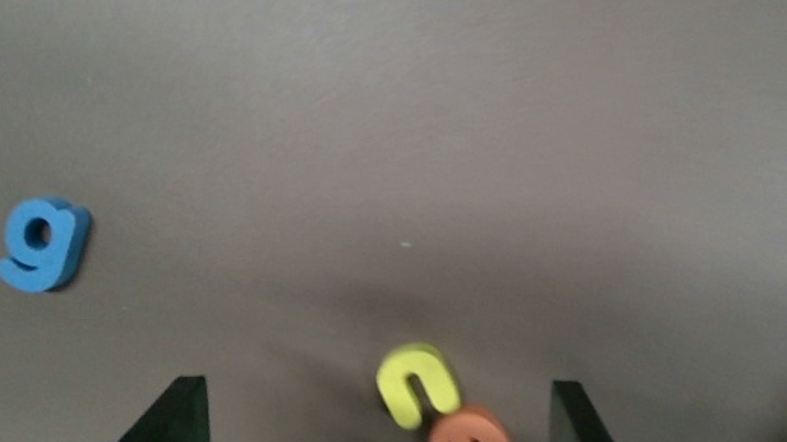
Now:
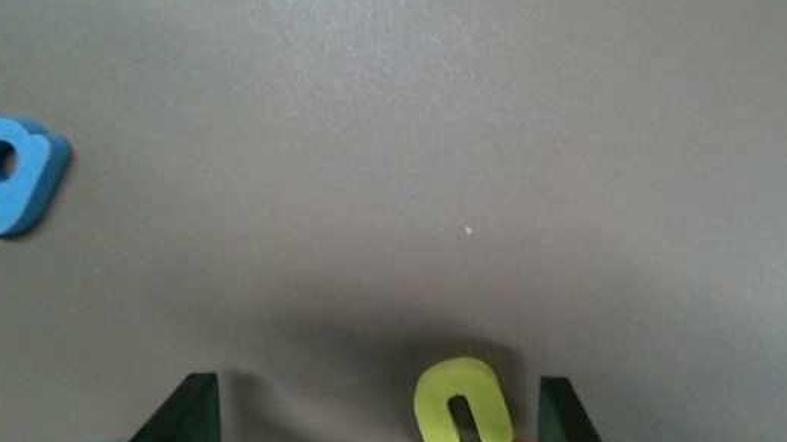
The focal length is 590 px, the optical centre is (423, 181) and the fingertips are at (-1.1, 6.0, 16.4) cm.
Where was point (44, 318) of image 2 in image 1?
[89, 348]
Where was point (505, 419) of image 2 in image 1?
[452, 388]
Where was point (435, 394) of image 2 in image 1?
[392, 374]
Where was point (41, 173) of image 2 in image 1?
[71, 239]
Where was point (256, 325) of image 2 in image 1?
[249, 336]
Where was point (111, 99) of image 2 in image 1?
[116, 174]
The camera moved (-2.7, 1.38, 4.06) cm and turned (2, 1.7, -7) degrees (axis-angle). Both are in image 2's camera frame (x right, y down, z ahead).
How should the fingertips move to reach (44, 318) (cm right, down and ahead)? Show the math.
Match in image 1: (89, 348)
Lens distortion: small, but the point shifts too little to triangulate reliably
Estimated depth ≈ 16.3 cm
Right of the camera = (x - centre x) × depth / focal length = (44 - 423) × 16.3 / 590 = -10.5 cm
Down from the camera = (y - centre y) × depth / focal length = (318 - 181) × 16.3 / 590 = 3.8 cm
Offset = (right, down, depth) - fingertips = (-10.5, 3.8, 16.3) - (-1.1, 6.0, 16.4) = (-9.4, -2.2, -0.1) cm
Between the fingers? no
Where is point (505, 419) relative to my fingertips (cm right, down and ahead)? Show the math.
Match in image 1: (452, 388)
Lens distortion: small
Corrected for the turn = (452, 388) rotated by (-2, -1.7, 7) degrees = (408, 412)
Parallax in x = 408 - 505 = -97 px
Pixels from centre = 408 - 423 = -15 px
Depth = (focal length × move right - pixels from centre × move ahead) / parallax = (590 × (-2.7) - (-15) × 4.06) / (-97) = (-1593 - (-60.9)) / (-97) = -1532.1 / (-97) = 15.8 cm
Right of the camera = (x - centre x) × depth / focal length = (505 - 423) × 15.8 / 590 = 2.2 cm
Down from the camera = (y - centre y) × depth / focal length = (419 - 181) × 15.8 / 590 = 6.4 cm
Offset = (right, down, depth) - fingertips = (2.2, 6.4, 15.8) - (-1.1, 6.0, 16.4) = (3.3, 0.4, -0.6) cm
Between the fingers? maybe
